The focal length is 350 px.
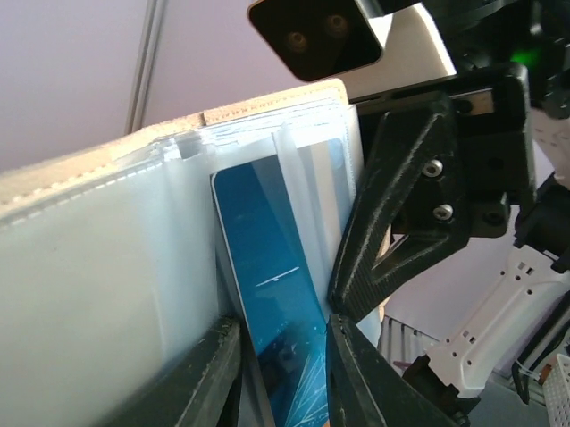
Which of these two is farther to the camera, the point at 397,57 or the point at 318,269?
the point at 397,57

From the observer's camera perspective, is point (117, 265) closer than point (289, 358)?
Yes

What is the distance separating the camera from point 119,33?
2.276 ft

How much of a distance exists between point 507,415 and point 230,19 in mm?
937

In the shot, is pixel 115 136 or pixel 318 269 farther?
pixel 115 136

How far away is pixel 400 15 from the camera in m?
0.129

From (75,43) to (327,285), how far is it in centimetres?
72.0

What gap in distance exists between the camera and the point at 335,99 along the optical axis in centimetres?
10.9

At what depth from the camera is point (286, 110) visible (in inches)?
3.63

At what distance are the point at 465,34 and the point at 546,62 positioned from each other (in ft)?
0.182

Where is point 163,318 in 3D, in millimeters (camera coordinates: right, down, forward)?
(-25, 22, 72)

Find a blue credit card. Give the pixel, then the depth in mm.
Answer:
[276, 285], 92 mm

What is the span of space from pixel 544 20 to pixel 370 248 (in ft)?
0.610

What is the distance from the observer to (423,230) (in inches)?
5.82

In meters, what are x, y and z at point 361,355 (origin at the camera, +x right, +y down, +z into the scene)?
(0.016, 0.030, 0.073)

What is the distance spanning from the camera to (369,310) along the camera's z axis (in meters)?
0.119

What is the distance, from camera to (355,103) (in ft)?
0.504

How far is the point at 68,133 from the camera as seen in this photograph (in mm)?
689
